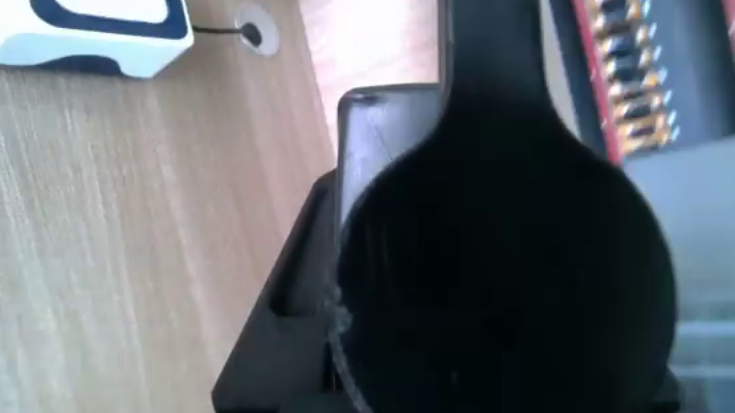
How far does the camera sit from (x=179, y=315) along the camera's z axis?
33.7cm

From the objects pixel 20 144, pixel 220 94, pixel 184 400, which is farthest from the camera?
pixel 220 94

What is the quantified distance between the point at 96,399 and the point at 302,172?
0.908 ft

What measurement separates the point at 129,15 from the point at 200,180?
140 millimetres

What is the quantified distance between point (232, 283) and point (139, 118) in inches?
6.12

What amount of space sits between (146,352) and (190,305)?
47mm

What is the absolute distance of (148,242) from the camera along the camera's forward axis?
328 millimetres

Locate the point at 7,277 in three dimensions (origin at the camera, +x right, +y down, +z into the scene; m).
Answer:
(-0.211, 0.042, 0.255)

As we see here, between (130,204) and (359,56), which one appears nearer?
(130,204)

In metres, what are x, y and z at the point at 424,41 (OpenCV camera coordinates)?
(0.060, -0.172, 0.449)

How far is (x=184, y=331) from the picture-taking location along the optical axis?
0.339m

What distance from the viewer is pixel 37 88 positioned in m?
0.285

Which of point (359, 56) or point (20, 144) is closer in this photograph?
point (20, 144)

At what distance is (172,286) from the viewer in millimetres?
338

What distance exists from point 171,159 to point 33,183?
3.87 inches

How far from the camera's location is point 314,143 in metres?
0.505

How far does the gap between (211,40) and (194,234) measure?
0.609 ft

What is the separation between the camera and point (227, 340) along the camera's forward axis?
14.51 inches

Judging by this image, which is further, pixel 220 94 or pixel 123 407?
pixel 220 94

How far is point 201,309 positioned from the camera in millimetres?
354

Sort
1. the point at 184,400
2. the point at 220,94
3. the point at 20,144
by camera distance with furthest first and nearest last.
the point at 220,94 > the point at 184,400 > the point at 20,144

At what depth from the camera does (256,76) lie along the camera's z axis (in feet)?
1.463

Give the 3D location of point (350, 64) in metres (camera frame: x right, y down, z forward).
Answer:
(-0.019, -0.165, 0.500)
